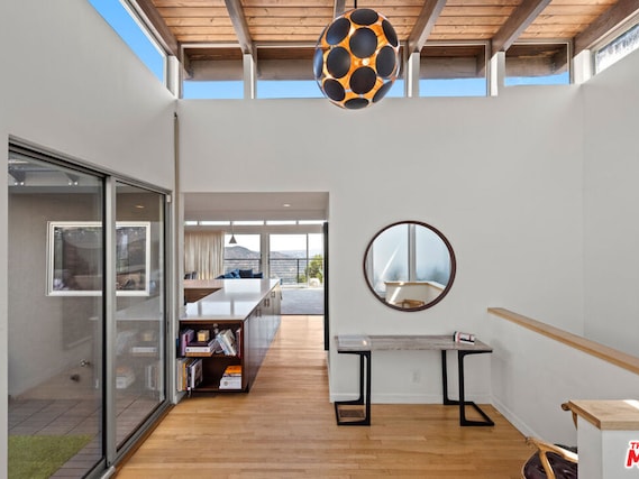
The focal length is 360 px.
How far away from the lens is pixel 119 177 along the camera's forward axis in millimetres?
2649

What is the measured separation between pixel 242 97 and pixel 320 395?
3233 millimetres

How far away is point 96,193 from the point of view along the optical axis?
8.02 ft

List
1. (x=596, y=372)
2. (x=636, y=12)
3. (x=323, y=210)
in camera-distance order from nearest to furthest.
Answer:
1. (x=596, y=372)
2. (x=636, y=12)
3. (x=323, y=210)

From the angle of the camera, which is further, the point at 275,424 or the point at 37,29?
the point at 275,424

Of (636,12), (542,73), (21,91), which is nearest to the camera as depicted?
(21,91)

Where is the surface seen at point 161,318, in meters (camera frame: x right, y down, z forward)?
(-1.51, 0.75, 3.43)

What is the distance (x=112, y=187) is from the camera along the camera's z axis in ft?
8.40

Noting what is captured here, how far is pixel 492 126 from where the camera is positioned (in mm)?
3589

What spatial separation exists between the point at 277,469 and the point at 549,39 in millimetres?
4784

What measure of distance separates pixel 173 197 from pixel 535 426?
376 centimetres

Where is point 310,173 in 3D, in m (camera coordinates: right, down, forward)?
(-0.09, -0.67, 3.63)

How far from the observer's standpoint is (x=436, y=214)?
360 cm

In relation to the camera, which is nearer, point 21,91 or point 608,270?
point 21,91

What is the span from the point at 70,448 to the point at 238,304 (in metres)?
2.32

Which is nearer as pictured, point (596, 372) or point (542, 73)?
point (596, 372)

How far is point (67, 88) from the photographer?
6.59 ft

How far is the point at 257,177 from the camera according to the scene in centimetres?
364

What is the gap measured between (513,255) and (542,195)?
66 cm

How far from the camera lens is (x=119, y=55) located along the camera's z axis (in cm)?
257

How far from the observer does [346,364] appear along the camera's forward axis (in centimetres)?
359

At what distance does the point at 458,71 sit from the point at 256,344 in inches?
152

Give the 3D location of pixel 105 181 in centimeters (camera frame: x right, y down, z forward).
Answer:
(-150, -41, 252)
